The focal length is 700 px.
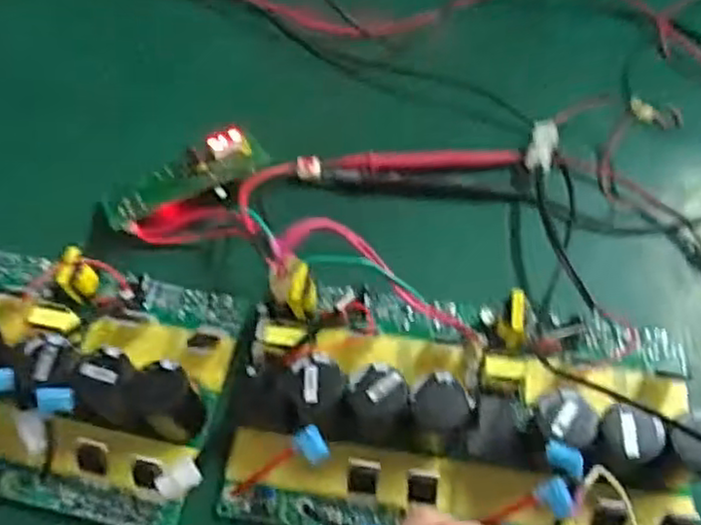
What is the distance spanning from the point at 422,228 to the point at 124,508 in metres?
0.24

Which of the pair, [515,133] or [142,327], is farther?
[515,133]

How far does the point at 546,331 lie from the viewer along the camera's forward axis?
407 millimetres

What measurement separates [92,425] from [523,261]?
26.6 centimetres

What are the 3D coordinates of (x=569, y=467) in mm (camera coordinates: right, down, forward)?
(100, 94, 319)

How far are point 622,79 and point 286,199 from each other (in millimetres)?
251

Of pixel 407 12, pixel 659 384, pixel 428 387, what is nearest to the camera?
pixel 428 387

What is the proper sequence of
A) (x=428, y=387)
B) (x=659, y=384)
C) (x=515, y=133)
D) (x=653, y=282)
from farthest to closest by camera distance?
(x=515, y=133)
(x=653, y=282)
(x=659, y=384)
(x=428, y=387)

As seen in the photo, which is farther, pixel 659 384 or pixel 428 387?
pixel 659 384

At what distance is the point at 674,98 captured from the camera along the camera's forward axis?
471 mm

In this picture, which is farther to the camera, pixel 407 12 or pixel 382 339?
pixel 407 12

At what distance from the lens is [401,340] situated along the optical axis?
0.40 meters

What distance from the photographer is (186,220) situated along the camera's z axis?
1.466ft

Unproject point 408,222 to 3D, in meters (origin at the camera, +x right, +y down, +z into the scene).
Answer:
(0.038, -0.026, 0.455)

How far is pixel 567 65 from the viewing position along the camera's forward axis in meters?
0.50

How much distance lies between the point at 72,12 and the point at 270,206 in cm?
26.1

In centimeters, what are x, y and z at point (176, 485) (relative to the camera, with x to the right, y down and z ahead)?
(-8.7, 11.2, 34.9)

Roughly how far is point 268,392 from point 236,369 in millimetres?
39

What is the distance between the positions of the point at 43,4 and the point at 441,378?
454 millimetres

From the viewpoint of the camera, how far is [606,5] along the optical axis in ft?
1.67

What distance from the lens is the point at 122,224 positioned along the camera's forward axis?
17.14 inches

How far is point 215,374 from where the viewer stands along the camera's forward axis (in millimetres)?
403

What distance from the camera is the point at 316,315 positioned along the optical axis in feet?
1.34
